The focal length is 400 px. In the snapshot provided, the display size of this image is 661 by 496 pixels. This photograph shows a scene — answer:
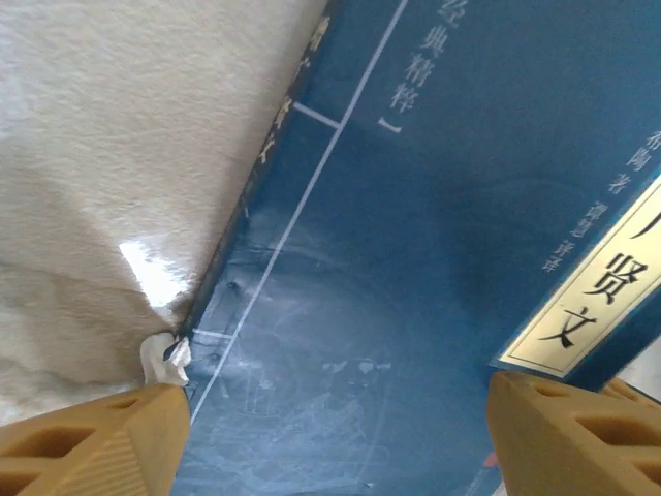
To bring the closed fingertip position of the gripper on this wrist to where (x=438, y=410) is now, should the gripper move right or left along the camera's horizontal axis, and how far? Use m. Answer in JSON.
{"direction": "right", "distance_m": 0.032}

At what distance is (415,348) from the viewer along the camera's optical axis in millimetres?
102

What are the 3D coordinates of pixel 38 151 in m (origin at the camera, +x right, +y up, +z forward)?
(-0.046, 0.015, 0.064)

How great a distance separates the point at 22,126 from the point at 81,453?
0.05 m

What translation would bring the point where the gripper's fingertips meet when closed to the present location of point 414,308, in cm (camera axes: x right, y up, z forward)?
(2.0, 1.9, 0.2)

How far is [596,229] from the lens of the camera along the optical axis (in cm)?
9.5

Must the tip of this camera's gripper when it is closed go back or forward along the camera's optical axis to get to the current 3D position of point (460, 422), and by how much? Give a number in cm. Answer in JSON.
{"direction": "forward", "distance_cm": 3.0}

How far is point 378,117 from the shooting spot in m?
0.07

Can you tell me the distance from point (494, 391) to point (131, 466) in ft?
0.25

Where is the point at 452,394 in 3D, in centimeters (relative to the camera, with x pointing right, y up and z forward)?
(3.7, -4.3, 11.6)

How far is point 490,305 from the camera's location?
100 millimetres

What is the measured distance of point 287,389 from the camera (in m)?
0.10

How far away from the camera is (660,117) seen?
0.08m

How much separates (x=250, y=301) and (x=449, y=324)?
50 millimetres

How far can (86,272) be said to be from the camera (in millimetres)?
77

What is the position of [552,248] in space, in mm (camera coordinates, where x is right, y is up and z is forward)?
(54, -1, 95)

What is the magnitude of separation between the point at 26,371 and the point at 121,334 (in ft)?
0.07

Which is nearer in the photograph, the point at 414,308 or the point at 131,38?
the point at 131,38

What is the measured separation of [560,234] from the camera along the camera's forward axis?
9.3cm

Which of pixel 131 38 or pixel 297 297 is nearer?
pixel 131 38

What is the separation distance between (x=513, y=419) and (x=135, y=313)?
0.08 metres

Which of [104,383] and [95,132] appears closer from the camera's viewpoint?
[95,132]

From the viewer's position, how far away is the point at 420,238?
86 mm

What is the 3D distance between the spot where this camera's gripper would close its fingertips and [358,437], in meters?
0.03
